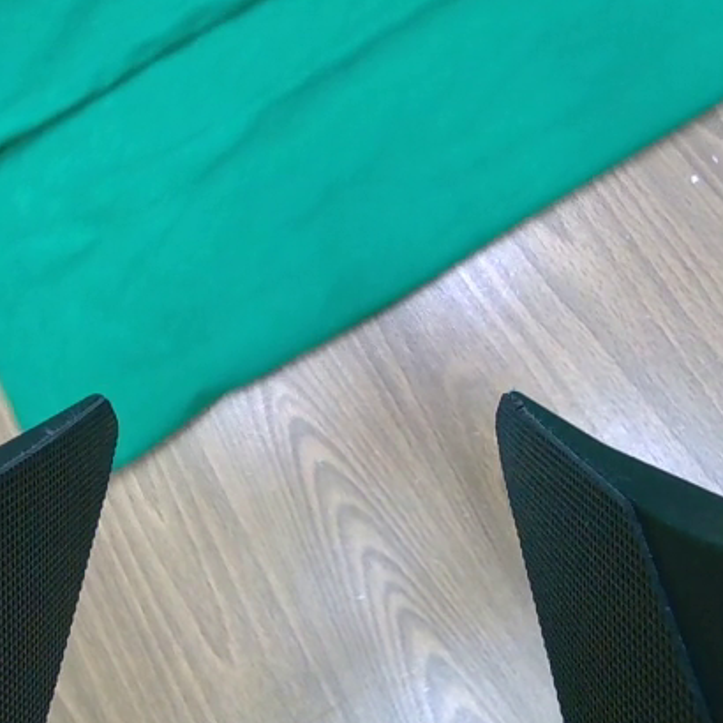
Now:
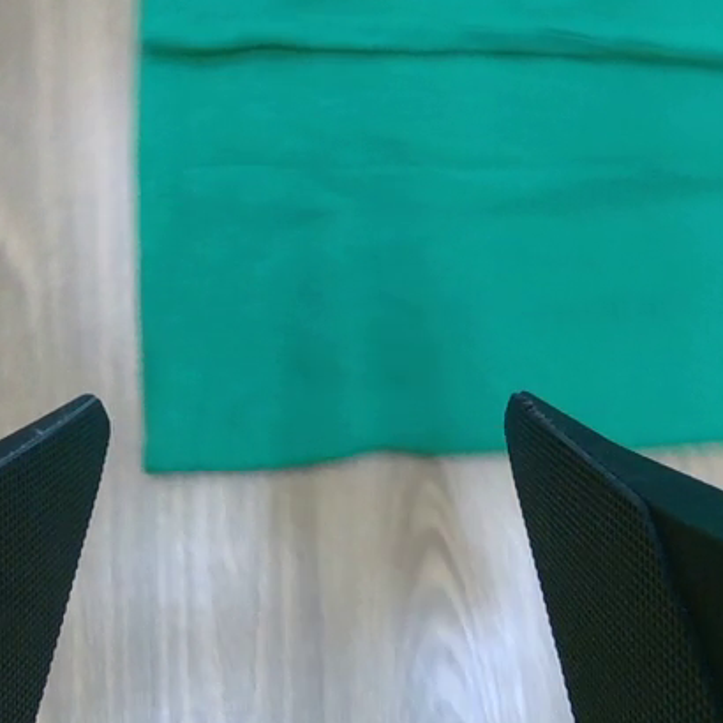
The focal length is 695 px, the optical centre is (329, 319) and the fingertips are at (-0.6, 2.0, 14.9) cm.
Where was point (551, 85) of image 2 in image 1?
[214, 51]
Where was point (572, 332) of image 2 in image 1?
[309, 228]
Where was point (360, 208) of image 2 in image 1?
[116, 226]
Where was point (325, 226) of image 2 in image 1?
[97, 254]
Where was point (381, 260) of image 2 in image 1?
[147, 256]
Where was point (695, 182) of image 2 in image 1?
[353, 56]
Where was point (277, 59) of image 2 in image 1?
[15, 150]
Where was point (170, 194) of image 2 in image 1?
out of view
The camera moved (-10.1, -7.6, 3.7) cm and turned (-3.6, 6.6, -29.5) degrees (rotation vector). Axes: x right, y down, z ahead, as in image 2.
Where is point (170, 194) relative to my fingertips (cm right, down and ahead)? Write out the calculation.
Match in image 1: out of view, so can't triangulate
Depth ≈ 28.4 cm
Right of the camera = (x − centre x) × depth ÷ focal length = (170 − 329) × 28.4 ÷ 695 = -6.5 cm
Down from the camera = (y − centre y) × depth ÷ focal length = (194 − 319) × 28.4 ÷ 695 = -5.1 cm
Offset = (right, down, depth) − fingertips = (-6.5, -5.1, 28.4) − (-0.6, 2.0, 14.9) = (-5.9, -7.1, 13.5) cm
Between the fingers? no
